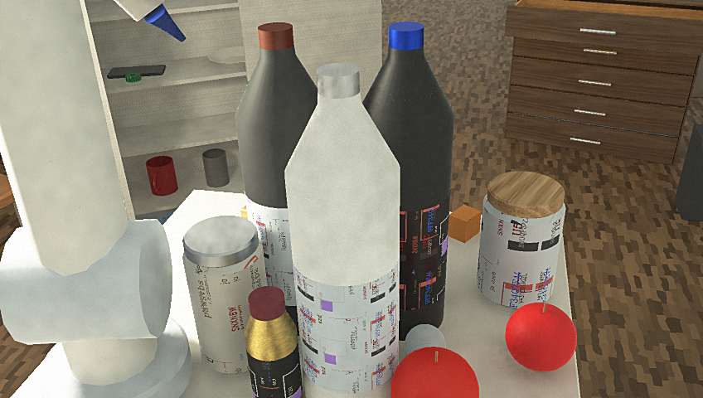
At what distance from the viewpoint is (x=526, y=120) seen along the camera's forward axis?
2.526 metres

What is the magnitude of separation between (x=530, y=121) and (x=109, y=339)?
2.216 metres

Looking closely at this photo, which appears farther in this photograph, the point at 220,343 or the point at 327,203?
the point at 220,343

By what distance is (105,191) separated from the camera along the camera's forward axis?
0.503 metres

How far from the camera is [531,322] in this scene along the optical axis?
1.936ft

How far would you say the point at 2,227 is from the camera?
212.8cm

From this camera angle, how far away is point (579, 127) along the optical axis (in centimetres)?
244.2

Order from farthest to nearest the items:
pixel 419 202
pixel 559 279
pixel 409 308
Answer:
1. pixel 559 279
2. pixel 409 308
3. pixel 419 202

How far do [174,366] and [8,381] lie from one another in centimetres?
117.6

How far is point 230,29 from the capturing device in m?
1.836

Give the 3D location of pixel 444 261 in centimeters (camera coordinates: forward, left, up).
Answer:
(63.8, -9.3, -6.2)

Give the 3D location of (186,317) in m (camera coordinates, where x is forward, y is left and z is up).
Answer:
(0.699, 0.180, -0.129)

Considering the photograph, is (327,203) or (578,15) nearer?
(327,203)

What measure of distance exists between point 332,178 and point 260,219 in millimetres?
177

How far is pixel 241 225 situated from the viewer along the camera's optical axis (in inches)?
23.25

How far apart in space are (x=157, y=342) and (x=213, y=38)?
1373 millimetres

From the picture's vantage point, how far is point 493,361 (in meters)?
0.628
